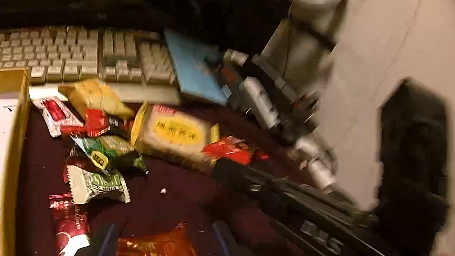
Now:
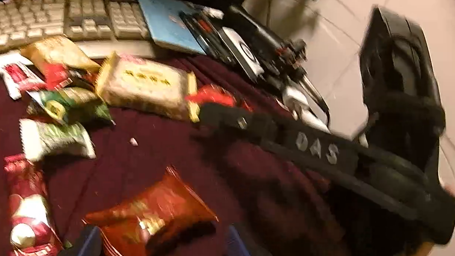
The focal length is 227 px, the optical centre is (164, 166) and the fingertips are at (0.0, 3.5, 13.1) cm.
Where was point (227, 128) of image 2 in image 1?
[239, 191]
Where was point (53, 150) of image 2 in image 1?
[97, 196]
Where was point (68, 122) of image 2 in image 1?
[110, 172]
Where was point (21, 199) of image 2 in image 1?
[69, 237]
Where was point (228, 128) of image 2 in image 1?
[240, 191]
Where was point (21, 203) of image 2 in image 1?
[69, 241]
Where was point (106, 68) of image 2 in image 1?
[140, 118]
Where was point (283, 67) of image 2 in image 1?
[296, 119]
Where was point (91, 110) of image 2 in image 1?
[129, 161]
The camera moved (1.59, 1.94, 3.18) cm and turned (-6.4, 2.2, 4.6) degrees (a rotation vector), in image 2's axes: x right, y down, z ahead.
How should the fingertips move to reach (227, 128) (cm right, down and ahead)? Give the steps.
In image 1: (239, 191)
Lens distortion: too large to triangulate
Depth ≈ 13.9 cm
Right of the camera ≈ 4.0 cm
Down from the camera ≈ -2.4 cm
From the fingertips = (right, down, depth) - fingertips = (4.0, -2.4, 13.9) - (0.0, 3.5, 13.1) = (4.0, -5.9, 0.8) cm
Between the fingers? no
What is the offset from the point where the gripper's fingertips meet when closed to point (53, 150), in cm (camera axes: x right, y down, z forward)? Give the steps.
In image 1: (97, 196)
Lens distortion: too large to triangulate
Depth ≈ 13.6 cm
Right of the camera ≈ -7.2 cm
Down from the camera ≈ -1.0 cm
From the fingertips = (right, down, depth) - fingertips = (-7.2, -1.0, 13.6) - (0.0, 3.5, 13.1) = (-7.2, -4.5, 0.5) cm
Between the fingers? no
